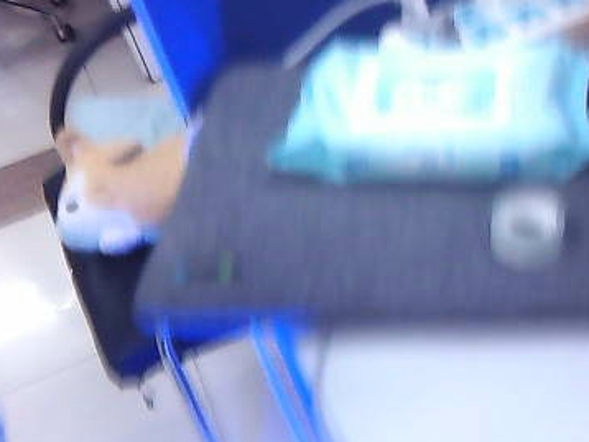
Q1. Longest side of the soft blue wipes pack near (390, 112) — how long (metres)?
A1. 0.216

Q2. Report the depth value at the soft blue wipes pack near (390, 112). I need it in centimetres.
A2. 54.2

